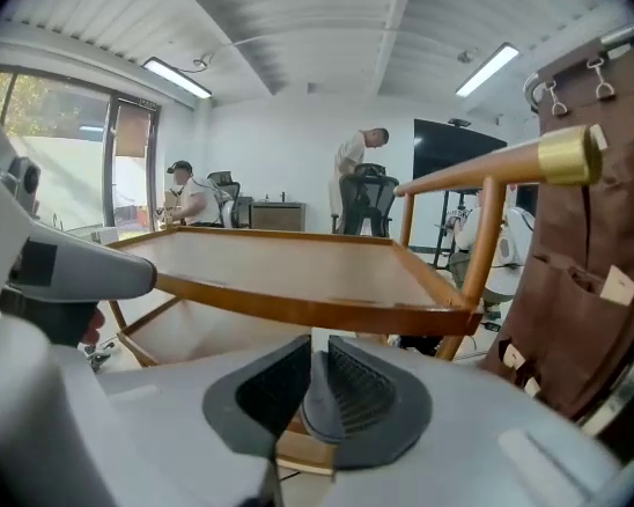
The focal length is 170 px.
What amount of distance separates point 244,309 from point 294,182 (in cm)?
283.9

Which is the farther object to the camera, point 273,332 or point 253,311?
point 273,332

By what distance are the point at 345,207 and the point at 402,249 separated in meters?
1.299

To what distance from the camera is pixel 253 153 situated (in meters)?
2.647

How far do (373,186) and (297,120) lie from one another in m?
2.080

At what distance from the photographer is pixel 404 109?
216.3cm

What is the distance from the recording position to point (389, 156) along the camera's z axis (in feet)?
7.884

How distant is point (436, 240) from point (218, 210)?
3218 mm

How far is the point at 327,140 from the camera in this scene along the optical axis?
8.096 feet

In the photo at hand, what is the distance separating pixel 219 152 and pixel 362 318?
3687mm

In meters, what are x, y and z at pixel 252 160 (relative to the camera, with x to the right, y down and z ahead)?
(-1.103, -1.584, 2.678)

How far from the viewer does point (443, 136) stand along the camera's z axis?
1.301m

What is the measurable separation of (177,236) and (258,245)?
0.854 feet

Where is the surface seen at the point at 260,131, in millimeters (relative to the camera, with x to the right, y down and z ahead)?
(-969, -2073, 2543)

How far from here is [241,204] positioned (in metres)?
2.777

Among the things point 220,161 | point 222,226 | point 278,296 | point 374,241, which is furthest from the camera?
point 220,161

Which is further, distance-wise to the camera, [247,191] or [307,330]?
[247,191]

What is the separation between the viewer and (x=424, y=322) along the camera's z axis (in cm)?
10.8

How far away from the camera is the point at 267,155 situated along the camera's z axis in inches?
103.63

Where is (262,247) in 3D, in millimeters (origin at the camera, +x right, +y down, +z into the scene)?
(-105, -12, 325)

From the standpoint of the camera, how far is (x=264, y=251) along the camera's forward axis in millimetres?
300

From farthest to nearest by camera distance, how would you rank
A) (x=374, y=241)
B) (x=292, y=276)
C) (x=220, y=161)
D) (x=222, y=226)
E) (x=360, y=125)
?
(x=220, y=161) → (x=360, y=125) → (x=222, y=226) → (x=374, y=241) → (x=292, y=276)

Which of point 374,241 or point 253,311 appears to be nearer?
point 253,311
